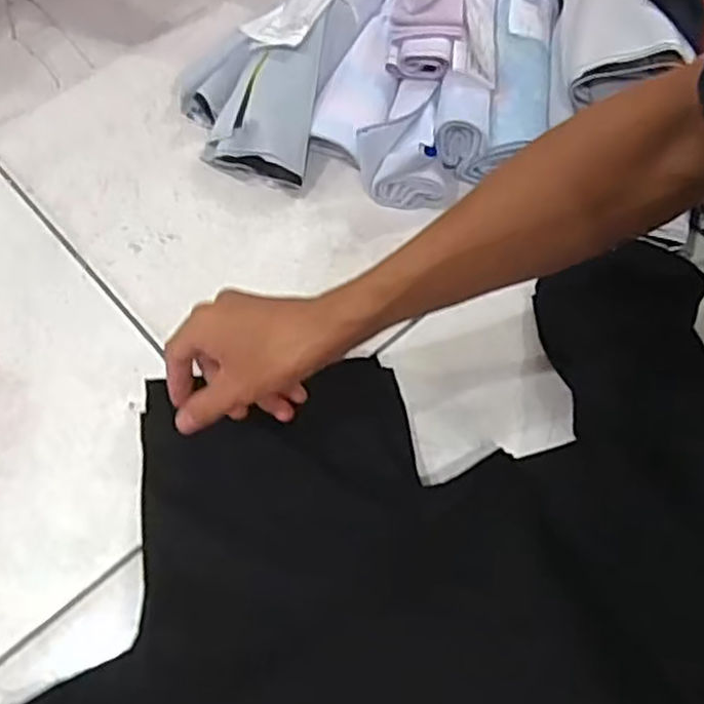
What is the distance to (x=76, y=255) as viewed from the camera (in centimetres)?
63.4

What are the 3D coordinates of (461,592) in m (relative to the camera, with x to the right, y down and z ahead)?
(0.076, 0.161, 0.482)

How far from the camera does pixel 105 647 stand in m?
0.486

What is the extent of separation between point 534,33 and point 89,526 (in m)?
0.534

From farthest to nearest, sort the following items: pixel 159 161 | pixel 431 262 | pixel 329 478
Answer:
pixel 159 161, pixel 329 478, pixel 431 262

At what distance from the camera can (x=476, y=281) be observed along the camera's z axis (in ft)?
1.433

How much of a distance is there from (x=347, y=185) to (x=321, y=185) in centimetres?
2.2

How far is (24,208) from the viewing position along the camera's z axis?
659 millimetres

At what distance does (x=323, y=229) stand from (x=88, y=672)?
1.203 feet

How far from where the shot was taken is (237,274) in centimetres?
61.2

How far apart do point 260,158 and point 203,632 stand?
1.209 feet

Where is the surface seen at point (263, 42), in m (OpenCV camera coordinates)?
(-0.070, -0.259, 0.632)

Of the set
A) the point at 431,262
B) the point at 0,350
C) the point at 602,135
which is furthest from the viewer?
the point at 0,350

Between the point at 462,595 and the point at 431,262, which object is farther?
the point at 462,595

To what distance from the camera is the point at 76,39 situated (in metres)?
0.766

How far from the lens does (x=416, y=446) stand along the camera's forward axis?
535mm

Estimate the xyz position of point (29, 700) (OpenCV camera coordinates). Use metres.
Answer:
(-0.196, 0.216, 0.476)

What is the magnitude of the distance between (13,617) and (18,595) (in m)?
0.014

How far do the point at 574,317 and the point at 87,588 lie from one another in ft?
1.301

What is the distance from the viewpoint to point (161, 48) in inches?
29.26

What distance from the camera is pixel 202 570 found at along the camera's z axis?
0.494m

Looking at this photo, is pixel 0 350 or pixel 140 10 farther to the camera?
pixel 140 10

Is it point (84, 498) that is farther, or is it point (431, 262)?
point (84, 498)
